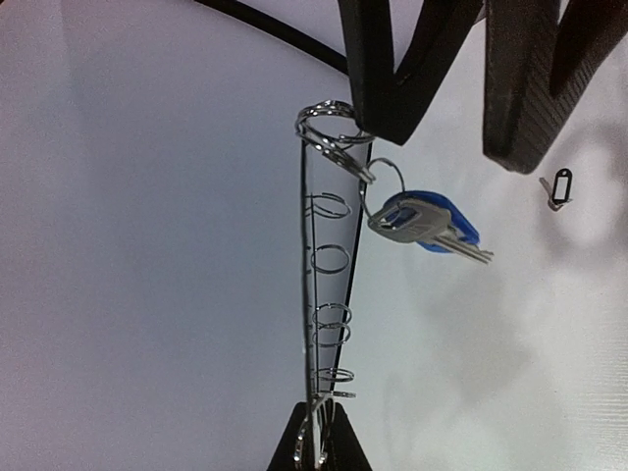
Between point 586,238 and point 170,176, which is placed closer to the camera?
point 586,238

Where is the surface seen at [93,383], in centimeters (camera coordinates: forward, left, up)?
(43.2, 34.4, -23.6)

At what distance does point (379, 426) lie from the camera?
452 millimetres

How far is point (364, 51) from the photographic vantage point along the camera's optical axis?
0.07 metres

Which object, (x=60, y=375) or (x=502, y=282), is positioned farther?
(x=60, y=375)

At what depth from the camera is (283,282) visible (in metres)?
0.61

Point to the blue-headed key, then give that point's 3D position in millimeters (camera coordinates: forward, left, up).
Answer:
(427, 224), at (97, -36, 4)

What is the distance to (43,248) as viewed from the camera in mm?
426

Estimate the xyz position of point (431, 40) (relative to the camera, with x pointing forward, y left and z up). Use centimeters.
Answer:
(8.1, -3.6, 5.6)

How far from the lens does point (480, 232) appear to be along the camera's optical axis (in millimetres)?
411

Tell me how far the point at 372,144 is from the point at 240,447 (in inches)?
26.87

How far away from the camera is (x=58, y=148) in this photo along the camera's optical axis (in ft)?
1.49

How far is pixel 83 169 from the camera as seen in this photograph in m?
0.47

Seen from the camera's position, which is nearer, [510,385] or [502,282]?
[510,385]

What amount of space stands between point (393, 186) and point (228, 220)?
1.018 feet

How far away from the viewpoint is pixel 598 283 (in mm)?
248

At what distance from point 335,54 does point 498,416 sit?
2.632ft

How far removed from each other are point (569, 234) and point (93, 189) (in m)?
0.67
